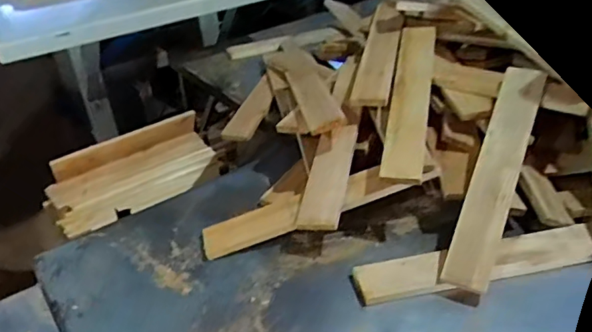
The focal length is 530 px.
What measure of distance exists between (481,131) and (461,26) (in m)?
0.350

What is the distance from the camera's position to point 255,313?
3.193ft

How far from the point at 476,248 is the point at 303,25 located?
165.4 centimetres

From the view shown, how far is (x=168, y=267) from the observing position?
1.099 meters

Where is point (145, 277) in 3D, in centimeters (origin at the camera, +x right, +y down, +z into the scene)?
(-30.9, 23.0, 108.9)

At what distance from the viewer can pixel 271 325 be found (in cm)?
94.9

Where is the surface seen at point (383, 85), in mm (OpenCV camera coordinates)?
(225, -208, 1369)

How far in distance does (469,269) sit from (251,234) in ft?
1.447

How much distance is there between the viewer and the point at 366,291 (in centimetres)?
98.5

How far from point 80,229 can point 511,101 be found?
122.3cm

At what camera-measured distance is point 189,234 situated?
1194mm

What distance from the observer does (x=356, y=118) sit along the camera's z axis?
1223 millimetres

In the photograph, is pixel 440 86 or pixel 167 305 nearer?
pixel 167 305

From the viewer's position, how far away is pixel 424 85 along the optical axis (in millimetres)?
1287

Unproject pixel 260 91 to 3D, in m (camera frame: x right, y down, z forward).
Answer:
(-0.109, -0.226, 1.620)

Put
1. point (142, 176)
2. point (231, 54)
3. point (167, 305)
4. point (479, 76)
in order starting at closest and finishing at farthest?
point (167, 305) → point (479, 76) → point (142, 176) → point (231, 54)

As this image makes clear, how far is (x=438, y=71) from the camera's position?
1324 millimetres

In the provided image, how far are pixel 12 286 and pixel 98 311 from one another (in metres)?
1.671

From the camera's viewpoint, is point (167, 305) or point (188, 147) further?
point (188, 147)

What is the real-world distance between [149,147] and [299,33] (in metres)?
0.903

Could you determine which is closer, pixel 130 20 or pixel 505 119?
pixel 505 119

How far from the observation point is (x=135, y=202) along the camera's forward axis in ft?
5.381

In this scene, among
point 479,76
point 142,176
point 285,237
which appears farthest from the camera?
point 142,176
